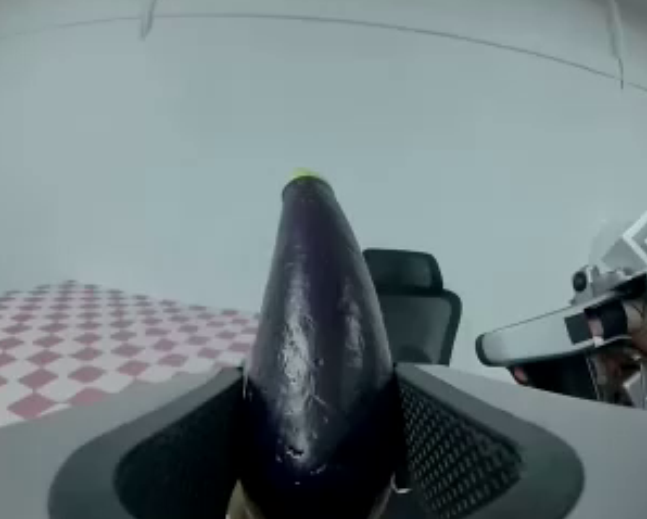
Could you estimate how far the spot at [374, 144] is from the camera? Tell me briefly. Roughly 1.33 m.
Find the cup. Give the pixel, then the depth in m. I can't see the cup here.
What's the distance from my viewpoint to the pink-and-white checked cloth at pixel [57, 320]? Answer in a sentence. The pink-and-white checked cloth at pixel [57, 320] sits about 0.91 m away.
